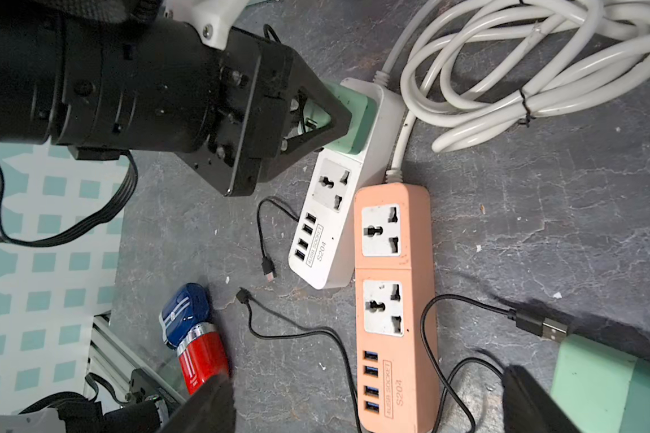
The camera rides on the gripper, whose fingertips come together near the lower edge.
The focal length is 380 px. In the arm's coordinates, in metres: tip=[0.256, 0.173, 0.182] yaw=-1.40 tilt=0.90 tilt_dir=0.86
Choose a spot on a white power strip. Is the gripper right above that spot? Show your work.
White power strip: pixel (321, 251)
Going straight down, the gripper lands at: (365, 406)
Gap right in the image ~ -0.157 m
Gap up in the image ~ 0.043 m
Image right, in the arm's axes = (cos(yaw), sin(yaw)) = (cos(-1.40), sin(-1.40)) = (0.170, -0.985)
Image up, in the arm's axes = (-sin(yaw), cos(yaw)) = (0.985, 0.170)
Move = gap right * image right + gap up * image up = -0.157 * (0.170, -0.985) + 0.043 * (0.985, 0.170) = (0.016, 0.162) m
Target = tip + move = (0.256, 0.173) + (0.016, 0.162) = (0.272, 0.335) m
Distance to move = sqrt(0.016**2 + 0.162**2) = 0.163 m
Lined up (within 0.02 m)? 0.163 >= 0.02, so no
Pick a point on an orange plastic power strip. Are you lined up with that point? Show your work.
Orange plastic power strip: pixel (392, 211)
Going straight down, the gripper lands at: (365, 406)
Gap right in the image ~ -0.088 m, ignoring height (the point only appears right of the landing spot because of the viewpoint)
Gap up in the image ~ 0.068 m
Image right, in the arm's axes = (cos(yaw), sin(yaw)) = (cos(-1.40), sin(-1.40)) = (0.170, -0.985)
Image up, in the arm's axes = (-sin(yaw), cos(yaw)) = (0.985, 0.170)
Move = gap right * image right + gap up * image up = -0.088 * (0.170, -0.985) + 0.068 * (0.985, 0.170) = (0.052, 0.098) m
Target = tip + move = (0.256, 0.173) + (0.052, 0.098) = (0.308, 0.271) m
Distance to move = sqrt(0.052**2 + 0.098**2) = 0.111 m
Lined up (within 0.02 m)? 0.111 >= 0.02, so no
